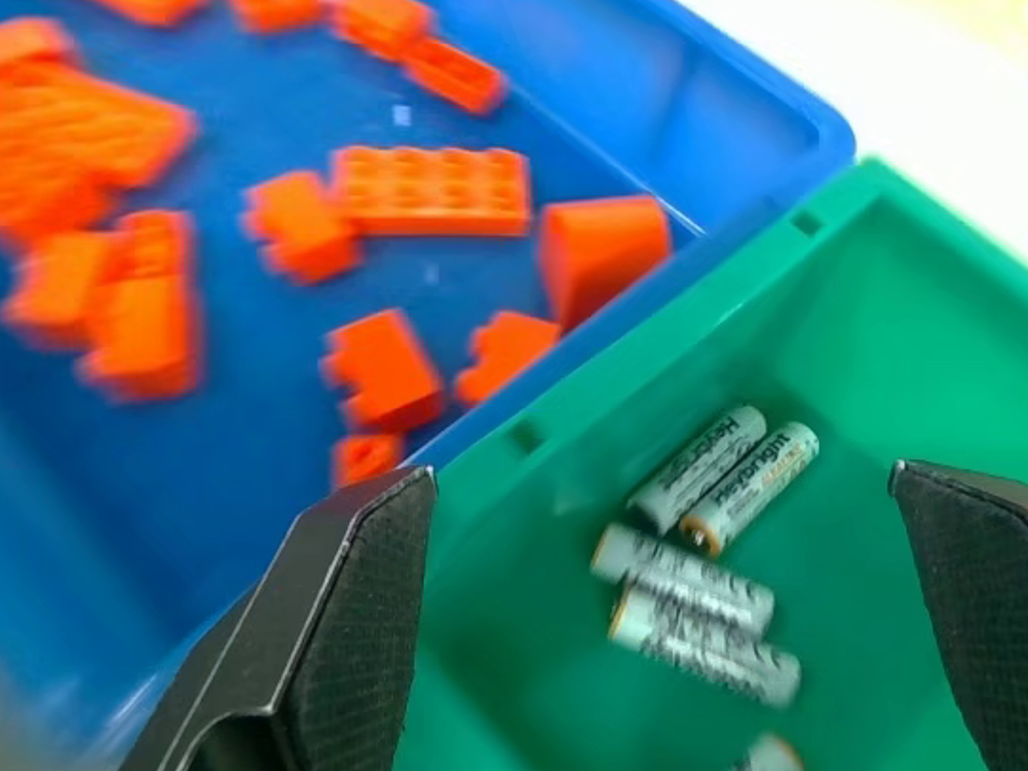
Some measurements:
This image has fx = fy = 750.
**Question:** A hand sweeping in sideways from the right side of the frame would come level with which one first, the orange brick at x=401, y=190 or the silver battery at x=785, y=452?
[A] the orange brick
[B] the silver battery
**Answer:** B

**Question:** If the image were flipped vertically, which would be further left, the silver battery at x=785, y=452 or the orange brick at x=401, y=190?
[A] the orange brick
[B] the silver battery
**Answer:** A

